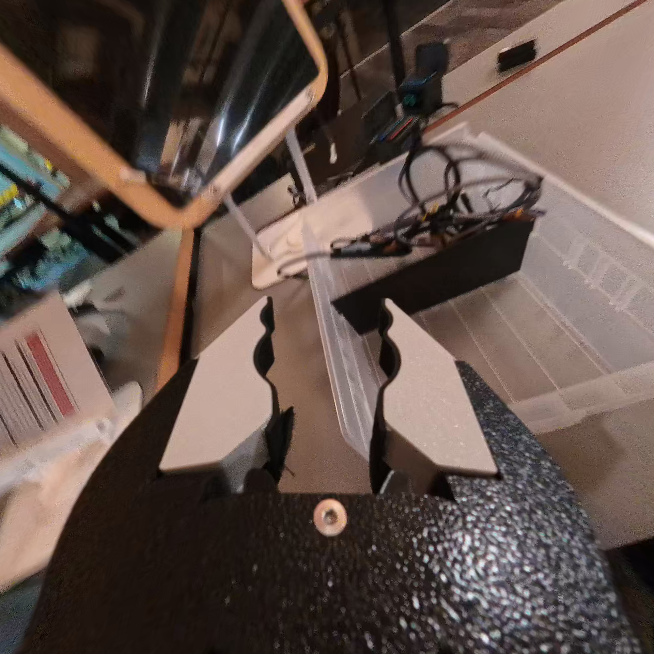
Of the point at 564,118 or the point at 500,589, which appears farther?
the point at 564,118

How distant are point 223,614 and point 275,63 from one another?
499 mm

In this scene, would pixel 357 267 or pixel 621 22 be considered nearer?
pixel 357 267

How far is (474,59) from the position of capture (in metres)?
0.581

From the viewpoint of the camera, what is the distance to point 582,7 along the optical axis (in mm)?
511

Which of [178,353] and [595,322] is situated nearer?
[595,322]

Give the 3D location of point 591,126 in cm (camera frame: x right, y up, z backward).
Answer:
(34.3, 26.0, -35.6)

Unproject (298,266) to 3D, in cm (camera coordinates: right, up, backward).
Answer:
(-4.7, 10.0, -45.5)

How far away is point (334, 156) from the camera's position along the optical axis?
21.95 inches

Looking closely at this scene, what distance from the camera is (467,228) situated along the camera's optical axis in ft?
0.821

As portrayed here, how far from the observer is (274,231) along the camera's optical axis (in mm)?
548

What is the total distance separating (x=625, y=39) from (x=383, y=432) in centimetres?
72.6

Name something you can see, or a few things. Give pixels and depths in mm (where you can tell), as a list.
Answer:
- monitor (177,88): 303 mm
- clear plastic bin (551,396)
- white stand (276,265): 482 mm
- grey table (226,269): 555 mm
- dark hub (368,248): 303 mm
- dark charger block (421,88): 508 mm

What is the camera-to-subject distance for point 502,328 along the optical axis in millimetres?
269

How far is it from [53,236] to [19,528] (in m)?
4.831

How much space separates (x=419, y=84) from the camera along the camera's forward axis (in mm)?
507

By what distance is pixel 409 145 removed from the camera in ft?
1.535

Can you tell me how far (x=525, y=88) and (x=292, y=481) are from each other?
2.256ft
